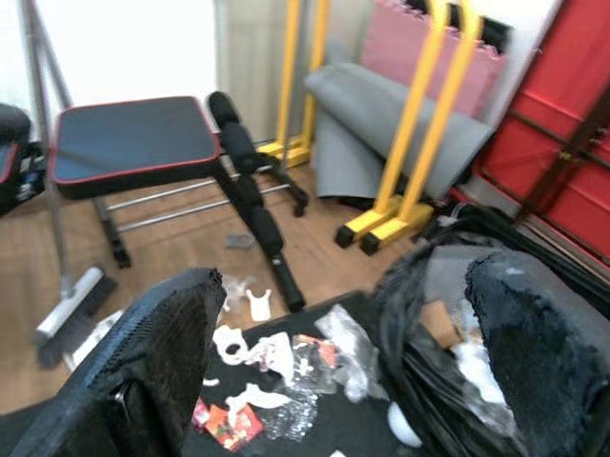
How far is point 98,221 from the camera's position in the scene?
1.155 metres

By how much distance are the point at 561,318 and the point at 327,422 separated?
833mm

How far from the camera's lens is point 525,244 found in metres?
0.846

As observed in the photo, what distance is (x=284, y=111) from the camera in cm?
138.9

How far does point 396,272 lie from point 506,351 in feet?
2.494

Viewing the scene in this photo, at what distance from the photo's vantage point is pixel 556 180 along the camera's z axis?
983 millimetres

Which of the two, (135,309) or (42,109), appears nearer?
(135,309)

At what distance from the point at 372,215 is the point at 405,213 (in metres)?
0.104

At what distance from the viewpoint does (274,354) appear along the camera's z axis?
34.56 inches

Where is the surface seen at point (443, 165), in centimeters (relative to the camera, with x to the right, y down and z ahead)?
(39.6, -16.7, 108.6)

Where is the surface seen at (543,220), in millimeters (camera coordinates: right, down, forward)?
(657, -10, 1046)

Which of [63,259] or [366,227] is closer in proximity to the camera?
[63,259]

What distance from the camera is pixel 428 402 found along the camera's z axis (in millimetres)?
705

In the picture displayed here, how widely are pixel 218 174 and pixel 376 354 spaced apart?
54.7cm

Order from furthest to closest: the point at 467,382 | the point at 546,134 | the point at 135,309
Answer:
the point at 546,134 > the point at 467,382 > the point at 135,309

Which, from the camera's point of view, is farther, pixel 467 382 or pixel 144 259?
pixel 144 259

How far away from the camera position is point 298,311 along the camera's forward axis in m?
0.994

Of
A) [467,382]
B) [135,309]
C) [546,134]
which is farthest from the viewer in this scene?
[546,134]

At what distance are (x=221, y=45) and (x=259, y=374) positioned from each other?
951 mm

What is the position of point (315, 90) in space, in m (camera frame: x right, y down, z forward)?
(0.035, -0.432, 1.242)

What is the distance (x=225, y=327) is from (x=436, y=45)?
33.37 inches

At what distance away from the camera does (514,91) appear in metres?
1.048

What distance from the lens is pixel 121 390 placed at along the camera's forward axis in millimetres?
61
